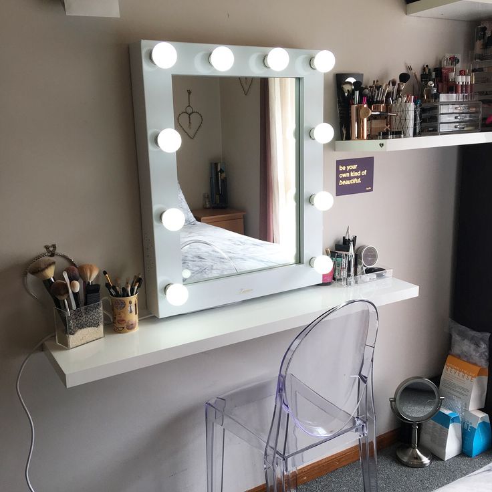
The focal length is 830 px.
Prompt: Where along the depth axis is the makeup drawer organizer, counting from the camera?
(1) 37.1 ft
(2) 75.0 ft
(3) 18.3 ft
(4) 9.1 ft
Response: 4

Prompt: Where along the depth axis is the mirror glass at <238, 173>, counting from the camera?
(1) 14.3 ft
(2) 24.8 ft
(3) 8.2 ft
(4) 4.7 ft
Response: 3

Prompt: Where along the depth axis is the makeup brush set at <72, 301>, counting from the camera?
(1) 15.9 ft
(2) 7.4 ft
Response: 2

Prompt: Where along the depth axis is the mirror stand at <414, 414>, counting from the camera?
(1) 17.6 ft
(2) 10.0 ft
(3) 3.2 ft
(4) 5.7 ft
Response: 2

